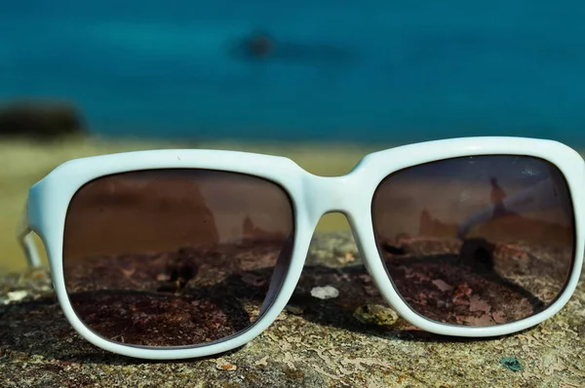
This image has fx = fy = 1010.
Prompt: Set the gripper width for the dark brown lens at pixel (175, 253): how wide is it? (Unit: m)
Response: 0.059 m

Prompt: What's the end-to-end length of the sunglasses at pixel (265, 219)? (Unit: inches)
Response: Somewhere around 5.7 in.

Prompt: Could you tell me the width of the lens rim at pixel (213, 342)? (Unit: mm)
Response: It's about 60 mm across.

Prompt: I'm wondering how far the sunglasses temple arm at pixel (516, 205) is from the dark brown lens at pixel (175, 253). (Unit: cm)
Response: Roughly 9.4 cm.

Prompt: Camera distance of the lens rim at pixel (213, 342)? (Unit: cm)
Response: 25.1 cm or so.

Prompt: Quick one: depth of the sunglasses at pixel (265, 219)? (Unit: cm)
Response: Approximately 26.1 cm.

